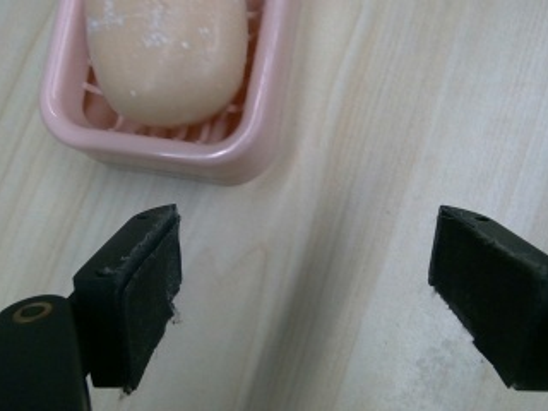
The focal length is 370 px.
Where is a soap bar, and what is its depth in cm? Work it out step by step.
Position in the image: (166, 45)
Endpoints: (91, 63), (244, 63)
Apparent size = 244 - 91 = 153 px
True size ~ 5.2 cm
Distance from the camera = focal length * true size / apparent size = 370 * 5.2 / 153 = 12.6 cm
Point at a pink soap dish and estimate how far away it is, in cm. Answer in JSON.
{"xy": [220, 149], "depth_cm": 12.8}
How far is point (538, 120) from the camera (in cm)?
15.2
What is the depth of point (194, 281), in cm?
15.6
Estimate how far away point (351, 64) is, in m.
0.160
